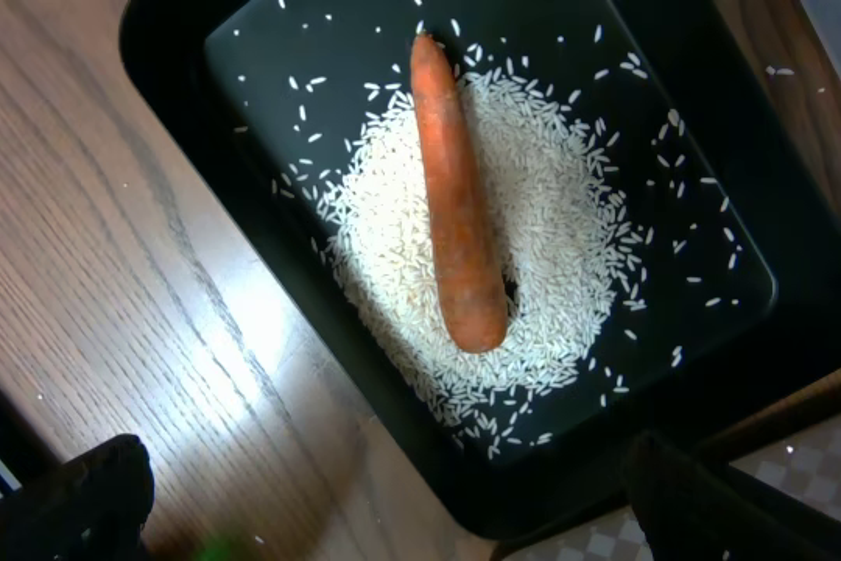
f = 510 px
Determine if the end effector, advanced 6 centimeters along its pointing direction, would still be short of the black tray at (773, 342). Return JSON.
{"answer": true}
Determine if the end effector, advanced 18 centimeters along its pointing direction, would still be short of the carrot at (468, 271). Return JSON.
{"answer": false}
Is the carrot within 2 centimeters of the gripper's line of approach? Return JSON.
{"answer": false}
